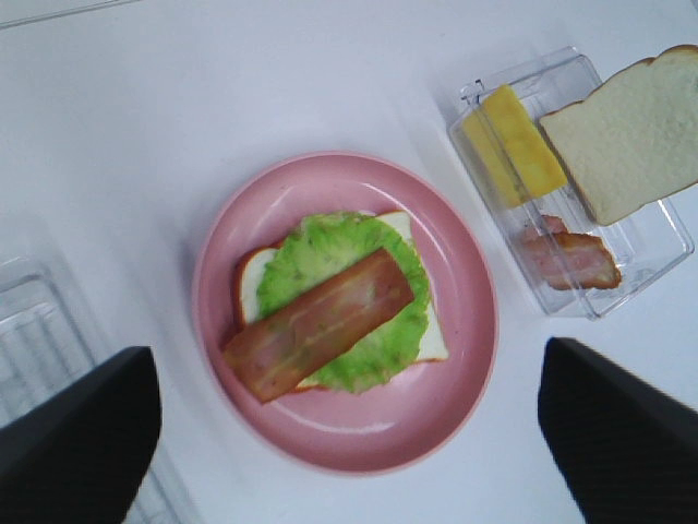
(1) Does the bacon strip span less than 9 cm in width?
(a) No
(b) Yes
Solution: b
(2) To bring the pink plate at (328, 448) over to the bacon strip, does the robot need to move it down or up in the image?
(a) down
(b) up
Solution: b
